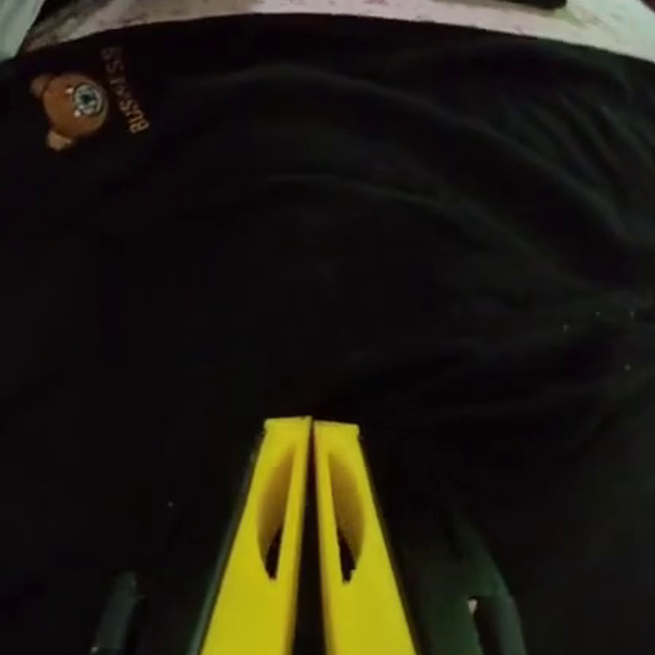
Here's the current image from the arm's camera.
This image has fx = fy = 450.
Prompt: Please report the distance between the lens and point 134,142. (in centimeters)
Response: About 23 centimeters.

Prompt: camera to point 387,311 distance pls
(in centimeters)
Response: About 21 centimeters.

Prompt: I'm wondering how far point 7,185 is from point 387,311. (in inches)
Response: About 8 inches.

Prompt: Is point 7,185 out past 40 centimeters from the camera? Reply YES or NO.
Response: NO.

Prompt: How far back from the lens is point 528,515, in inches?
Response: About 7 inches.

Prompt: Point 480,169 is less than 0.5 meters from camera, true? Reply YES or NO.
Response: YES.

